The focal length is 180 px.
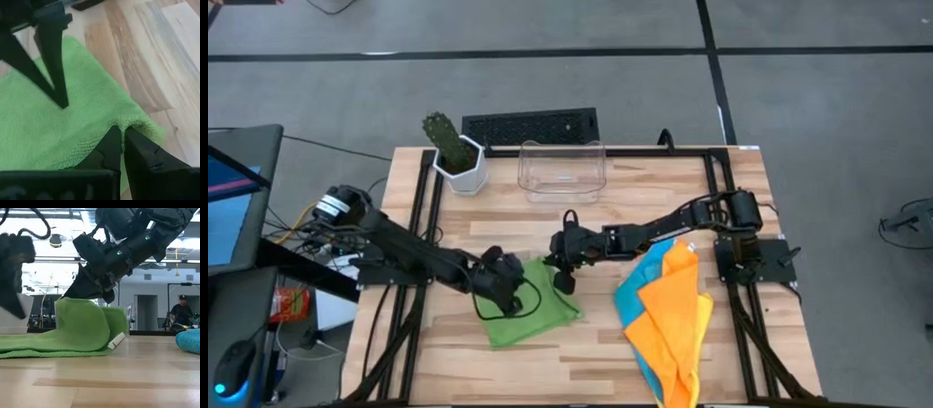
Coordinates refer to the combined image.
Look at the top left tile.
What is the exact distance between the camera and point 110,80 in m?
0.229

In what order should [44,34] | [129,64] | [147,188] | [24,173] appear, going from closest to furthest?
[24,173], [147,188], [44,34], [129,64]

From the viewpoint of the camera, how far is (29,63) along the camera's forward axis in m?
0.141

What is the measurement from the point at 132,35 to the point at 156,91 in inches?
4.30

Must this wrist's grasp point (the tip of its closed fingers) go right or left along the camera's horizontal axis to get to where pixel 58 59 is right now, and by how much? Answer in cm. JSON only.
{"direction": "left", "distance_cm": 4.7}

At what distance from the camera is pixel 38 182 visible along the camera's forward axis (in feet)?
0.113

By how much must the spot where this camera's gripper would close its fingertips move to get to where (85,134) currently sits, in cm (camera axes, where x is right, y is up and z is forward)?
(-2.8, -1.9, 8.8)

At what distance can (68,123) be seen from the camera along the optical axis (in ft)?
0.690

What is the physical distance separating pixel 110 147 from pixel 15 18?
0.115 metres

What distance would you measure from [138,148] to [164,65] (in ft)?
0.612

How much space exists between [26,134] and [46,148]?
0.035 m

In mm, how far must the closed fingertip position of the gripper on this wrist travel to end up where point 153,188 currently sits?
54

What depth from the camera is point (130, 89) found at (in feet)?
0.737

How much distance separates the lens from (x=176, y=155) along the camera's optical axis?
17.3 cm

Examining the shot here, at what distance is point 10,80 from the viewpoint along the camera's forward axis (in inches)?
10.39

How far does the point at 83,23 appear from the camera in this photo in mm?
321

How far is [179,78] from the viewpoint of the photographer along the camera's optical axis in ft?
0.719

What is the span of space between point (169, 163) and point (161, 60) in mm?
201

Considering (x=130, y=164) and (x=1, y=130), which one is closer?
(x=130, y=164)

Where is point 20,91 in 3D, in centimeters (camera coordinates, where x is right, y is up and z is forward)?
(-11.0, 1.1, 25.0)

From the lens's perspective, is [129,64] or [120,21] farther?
[120,21]

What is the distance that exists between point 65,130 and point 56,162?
0.036m

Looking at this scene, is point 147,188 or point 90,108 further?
point 90,108

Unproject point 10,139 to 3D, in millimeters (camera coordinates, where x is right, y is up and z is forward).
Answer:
(-106, -47, 215)

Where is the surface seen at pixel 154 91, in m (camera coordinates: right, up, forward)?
(0.065, 0.010, 0.216)

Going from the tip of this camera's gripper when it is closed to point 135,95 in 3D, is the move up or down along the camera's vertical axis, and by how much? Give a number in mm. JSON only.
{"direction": "up", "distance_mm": 25}

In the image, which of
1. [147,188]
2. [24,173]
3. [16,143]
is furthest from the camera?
[16,143]
